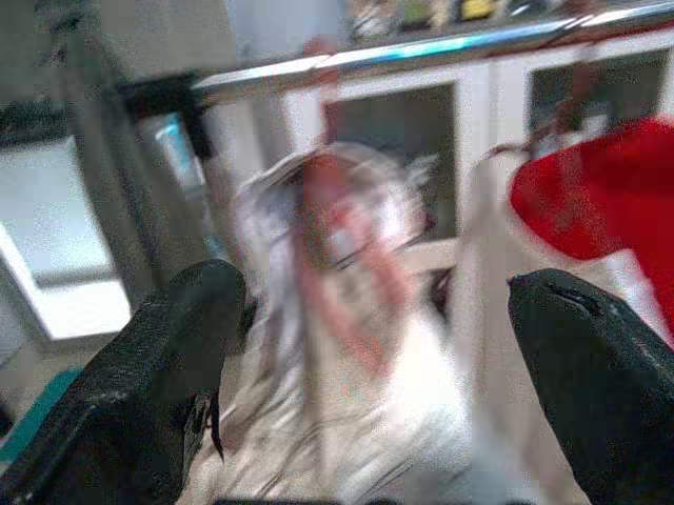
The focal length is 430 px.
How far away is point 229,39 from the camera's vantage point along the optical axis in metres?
0.94

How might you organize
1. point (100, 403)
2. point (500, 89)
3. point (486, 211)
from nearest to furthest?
point (100, 403)
point (486, 211)
point (500, 89)

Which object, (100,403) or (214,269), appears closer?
(100,403)

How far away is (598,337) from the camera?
7.1 centimetres

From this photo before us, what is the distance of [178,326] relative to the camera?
71 millimetres

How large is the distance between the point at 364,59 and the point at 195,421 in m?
0.20

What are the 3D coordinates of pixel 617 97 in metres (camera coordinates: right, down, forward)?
(0.543, -0.308, 0.844)

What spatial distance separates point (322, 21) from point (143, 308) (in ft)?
3.25

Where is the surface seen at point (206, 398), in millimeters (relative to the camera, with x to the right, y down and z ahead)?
(-25, 27, 80)

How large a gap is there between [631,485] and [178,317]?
0.08m

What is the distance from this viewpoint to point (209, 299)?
82mm

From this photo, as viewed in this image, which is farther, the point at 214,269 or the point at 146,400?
the point at 214,269

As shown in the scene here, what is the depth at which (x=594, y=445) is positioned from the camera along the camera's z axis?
7.4cm

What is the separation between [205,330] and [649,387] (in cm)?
7.2

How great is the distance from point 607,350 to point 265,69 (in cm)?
21.4

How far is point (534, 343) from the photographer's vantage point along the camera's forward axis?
0.09 m

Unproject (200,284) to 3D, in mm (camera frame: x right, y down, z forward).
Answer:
(-28, 6, 85)

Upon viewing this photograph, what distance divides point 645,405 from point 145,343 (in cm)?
7.5

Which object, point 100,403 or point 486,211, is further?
point 486,211

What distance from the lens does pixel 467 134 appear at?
80.9 centimetres

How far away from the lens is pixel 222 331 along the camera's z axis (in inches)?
3.53

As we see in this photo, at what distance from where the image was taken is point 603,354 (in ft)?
0.23

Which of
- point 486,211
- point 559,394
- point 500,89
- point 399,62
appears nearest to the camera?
point 559,394
